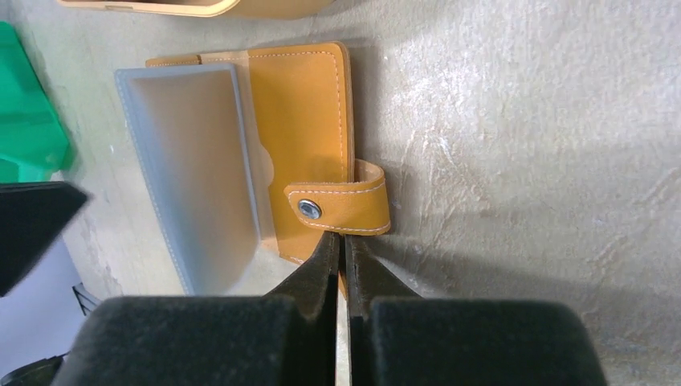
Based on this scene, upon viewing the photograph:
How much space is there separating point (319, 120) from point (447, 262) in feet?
0.23

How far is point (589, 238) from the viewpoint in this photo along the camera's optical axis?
0.314 ft

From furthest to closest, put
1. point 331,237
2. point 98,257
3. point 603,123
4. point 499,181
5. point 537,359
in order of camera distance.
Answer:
point 98,257, point 331,237, point 499,181, point 603,123, point 537,359

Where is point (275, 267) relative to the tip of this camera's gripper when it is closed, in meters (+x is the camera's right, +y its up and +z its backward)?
(-0.039, -0.024, -0.049)

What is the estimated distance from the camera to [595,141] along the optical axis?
3.47 inches

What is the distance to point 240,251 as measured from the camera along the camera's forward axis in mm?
165

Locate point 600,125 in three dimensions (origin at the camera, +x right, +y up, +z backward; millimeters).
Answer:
(63, 18, -86)

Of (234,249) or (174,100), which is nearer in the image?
(174,100)

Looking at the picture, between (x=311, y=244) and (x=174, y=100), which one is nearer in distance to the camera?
(x=174, y=100)

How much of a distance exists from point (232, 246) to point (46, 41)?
0.33 metres

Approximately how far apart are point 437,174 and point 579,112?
0.145ft

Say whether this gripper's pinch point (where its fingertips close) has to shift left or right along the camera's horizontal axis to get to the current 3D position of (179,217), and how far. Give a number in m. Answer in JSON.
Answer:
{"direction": "left", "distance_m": 0.061}

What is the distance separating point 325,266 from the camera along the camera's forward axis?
0.324 feet

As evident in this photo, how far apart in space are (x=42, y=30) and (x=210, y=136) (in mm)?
320

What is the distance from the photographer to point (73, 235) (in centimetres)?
53.7

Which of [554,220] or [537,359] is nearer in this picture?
[537,359]

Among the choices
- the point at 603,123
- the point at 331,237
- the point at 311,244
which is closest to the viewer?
the point at 603,123

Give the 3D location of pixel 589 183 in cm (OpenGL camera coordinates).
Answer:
(6.4, 0.4, -9.2)

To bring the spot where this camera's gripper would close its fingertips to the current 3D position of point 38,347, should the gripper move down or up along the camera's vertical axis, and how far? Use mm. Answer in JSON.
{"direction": "down", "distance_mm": 254}

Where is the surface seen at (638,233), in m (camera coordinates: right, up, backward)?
(0.075, -0.009, -0.088)

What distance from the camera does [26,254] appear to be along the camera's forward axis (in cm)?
16.2

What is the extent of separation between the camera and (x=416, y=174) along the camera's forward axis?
0.405ft

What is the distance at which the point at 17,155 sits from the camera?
34.9 cm

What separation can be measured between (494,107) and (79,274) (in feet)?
2.46

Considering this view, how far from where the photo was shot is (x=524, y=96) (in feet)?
0.31

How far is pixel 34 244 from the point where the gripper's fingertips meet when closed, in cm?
14.4

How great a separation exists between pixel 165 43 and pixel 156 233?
0.17m
